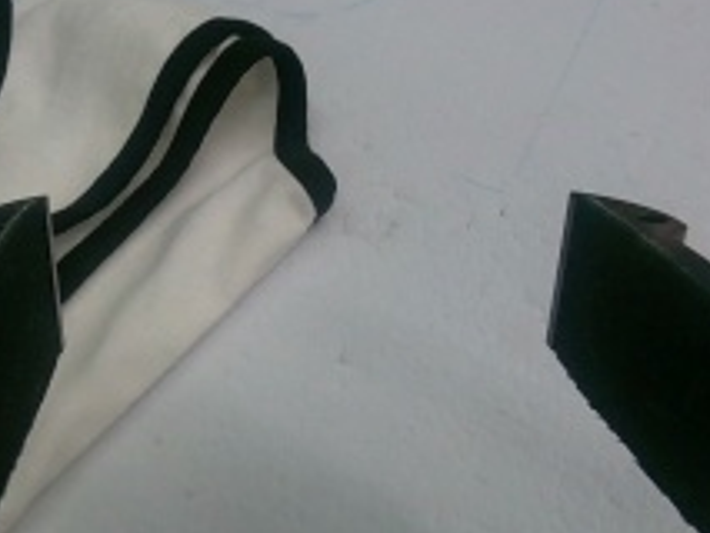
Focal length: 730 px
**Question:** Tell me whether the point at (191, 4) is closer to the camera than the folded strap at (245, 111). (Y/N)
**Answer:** N

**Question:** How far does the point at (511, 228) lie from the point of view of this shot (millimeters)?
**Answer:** 193 mm

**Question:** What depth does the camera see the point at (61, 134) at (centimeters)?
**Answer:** 19.6 cm

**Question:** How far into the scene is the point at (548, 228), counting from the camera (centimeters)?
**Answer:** 19.4 cm

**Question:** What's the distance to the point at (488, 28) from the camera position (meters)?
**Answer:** 0.258 m

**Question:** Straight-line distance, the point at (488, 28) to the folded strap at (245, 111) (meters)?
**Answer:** 0.100 m

